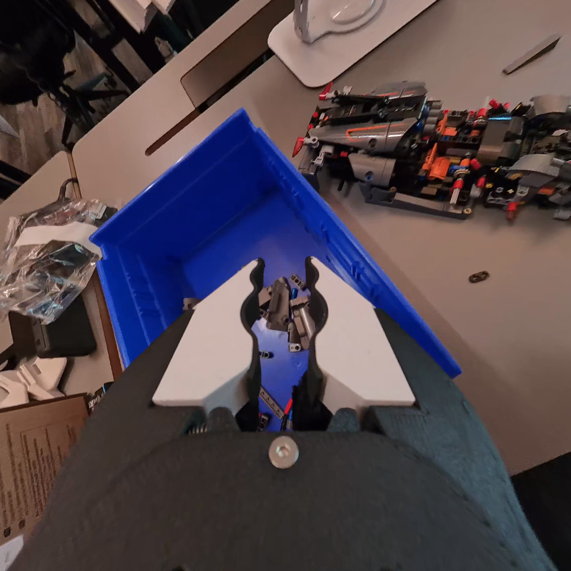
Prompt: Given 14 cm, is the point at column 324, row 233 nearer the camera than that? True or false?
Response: False.

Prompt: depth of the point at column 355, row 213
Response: I'd say 28.1 cm.

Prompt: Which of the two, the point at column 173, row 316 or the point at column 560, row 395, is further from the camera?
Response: The point at column 173, row 316 is farther.

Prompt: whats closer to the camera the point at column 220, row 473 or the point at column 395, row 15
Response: the point at column 220, row 473

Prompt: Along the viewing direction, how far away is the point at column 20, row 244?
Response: Depth: 28.5 cm.

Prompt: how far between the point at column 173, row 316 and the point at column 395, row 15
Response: About 48.7 cm.

